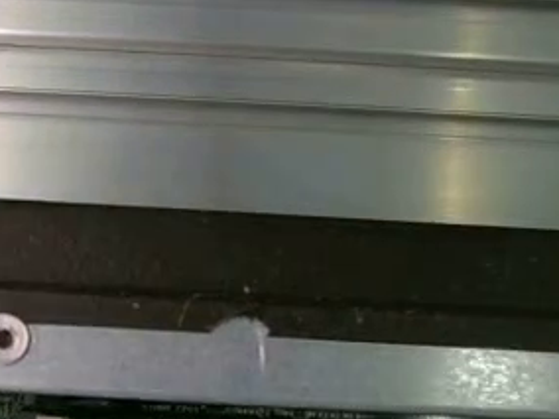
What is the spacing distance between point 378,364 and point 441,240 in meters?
0.013

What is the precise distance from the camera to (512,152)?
0.272 m

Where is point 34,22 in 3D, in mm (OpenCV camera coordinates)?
(-79, -61, 248)

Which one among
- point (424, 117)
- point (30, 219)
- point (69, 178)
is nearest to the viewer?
point (30, 219)

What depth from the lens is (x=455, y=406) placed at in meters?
0.079

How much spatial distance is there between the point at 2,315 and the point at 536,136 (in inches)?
9.12

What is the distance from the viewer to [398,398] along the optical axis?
7.8 centimetres

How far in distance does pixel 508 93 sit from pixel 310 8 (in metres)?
0.070

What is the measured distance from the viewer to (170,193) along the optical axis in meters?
0.251

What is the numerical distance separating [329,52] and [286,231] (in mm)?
196

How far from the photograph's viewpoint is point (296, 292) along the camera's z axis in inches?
3.00

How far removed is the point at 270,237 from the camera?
7.6 cm

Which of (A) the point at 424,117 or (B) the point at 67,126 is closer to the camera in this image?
(B) the point at 67,126

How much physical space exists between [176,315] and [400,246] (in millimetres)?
23

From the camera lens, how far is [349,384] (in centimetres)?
7.8

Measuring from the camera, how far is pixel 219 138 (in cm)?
25.6

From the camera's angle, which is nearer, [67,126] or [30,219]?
[30,219]

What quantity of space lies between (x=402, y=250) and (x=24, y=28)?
204mm

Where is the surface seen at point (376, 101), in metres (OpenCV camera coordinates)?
(0.030, -0.035, 0.266)

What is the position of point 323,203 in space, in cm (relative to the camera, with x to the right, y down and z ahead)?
(1.3, -0.2, 25.9)

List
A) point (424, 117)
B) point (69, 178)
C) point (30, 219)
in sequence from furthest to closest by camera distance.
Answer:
point (424, 117) → point (69, 178) → point (30, 219)

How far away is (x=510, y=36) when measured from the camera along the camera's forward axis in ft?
0.902

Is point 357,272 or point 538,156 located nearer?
point 357,272
